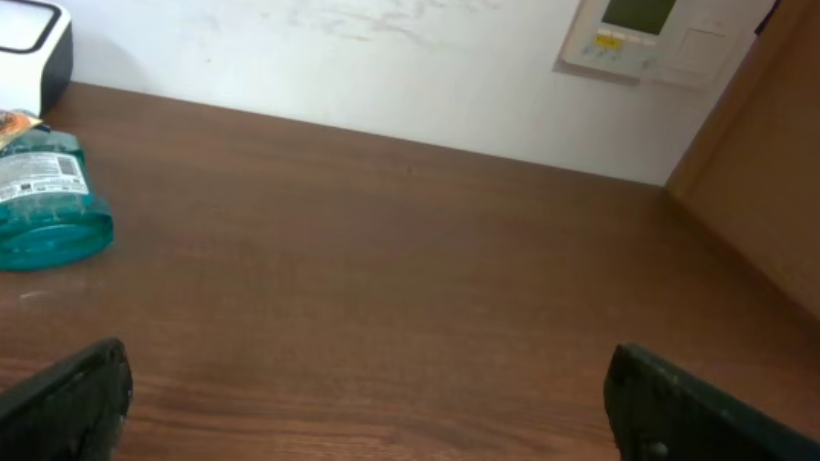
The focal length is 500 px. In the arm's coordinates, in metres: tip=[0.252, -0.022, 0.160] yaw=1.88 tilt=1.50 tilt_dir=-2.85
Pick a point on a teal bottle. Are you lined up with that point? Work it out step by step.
Teal bottle: at (40, 197)
Spot straight below the gripper: below the picture
Gap right in the picture ≈ -0.193 m
Gap up in the picture ≈ 0.212 m
Picture right, in the arm's axes = (cos(yaw), sin(yaw)) = (cos(1.88), sin(1.88)) = (-0.304, 0.953)
Picture up, in the arm's axes = (-sin(yaw), cos(yaw)) = (-0.953, -0.304)
Move = gap right · picture right + gap up · picture up = -0.193 · (-0.304, 0.953) + 0.212 · (-0.953, -0.304) = (-0.143, -0.248) m
Target = tip + move = (0.252, -0.022) + (-0.143, -0.248) = (0.109, -0.270) m
Distance to move = √((-0.143)² + (-0.248)²) = 0.286 m
Lined up (within 0.02 m)? 0.286 ≥ 0.02, so no
